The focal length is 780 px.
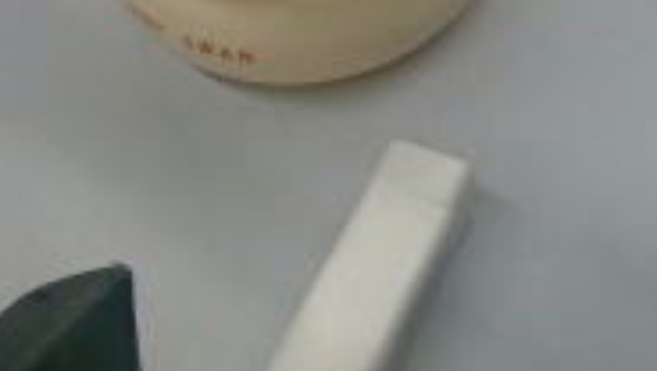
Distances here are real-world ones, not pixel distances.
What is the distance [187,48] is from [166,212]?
38 mm

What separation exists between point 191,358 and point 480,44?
10.4cm

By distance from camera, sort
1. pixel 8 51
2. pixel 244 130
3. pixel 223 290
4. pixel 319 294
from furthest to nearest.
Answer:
pixel 8 51 → pixel 244 130 → pixel 223 290 → pixel 319 294

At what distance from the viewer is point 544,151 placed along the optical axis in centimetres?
17.8

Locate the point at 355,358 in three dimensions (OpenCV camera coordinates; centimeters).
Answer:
(0.5, 3.1, 13.8)

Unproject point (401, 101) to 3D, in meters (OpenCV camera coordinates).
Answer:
(0.018, -0.020, 0.192)

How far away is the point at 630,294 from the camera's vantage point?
157mm

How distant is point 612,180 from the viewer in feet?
0.56

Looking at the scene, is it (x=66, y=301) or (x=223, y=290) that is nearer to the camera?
(x=66, y=301)

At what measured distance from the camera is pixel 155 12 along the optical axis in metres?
0.18

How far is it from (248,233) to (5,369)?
4.28 inches

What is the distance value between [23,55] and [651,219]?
0.17 m

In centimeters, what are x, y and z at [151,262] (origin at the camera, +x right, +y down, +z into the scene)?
(-4.0, 1.8, 18.0)

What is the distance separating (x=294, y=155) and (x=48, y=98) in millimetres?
70

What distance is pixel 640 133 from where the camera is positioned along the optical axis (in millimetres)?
176

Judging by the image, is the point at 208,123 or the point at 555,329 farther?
the point at 208,123

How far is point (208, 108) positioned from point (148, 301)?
0.05 metres

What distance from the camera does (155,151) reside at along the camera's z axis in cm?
19.6

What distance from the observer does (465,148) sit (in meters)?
0.18

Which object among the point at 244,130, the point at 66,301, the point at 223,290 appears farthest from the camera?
the point at 244,130

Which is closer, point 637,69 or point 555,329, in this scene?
point 555,329

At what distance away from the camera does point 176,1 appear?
17.7 centimetres

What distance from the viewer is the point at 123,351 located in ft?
0.30
